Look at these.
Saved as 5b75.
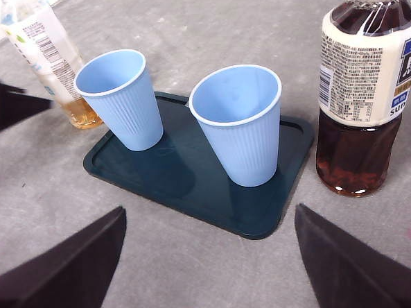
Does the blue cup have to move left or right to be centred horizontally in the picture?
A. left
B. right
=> B. right
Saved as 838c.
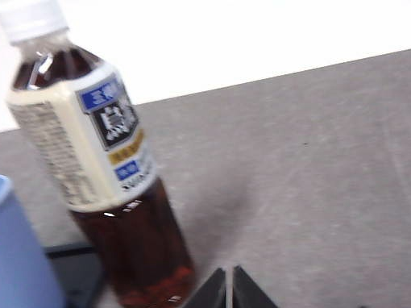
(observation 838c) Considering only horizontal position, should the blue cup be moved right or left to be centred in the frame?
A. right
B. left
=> A. right
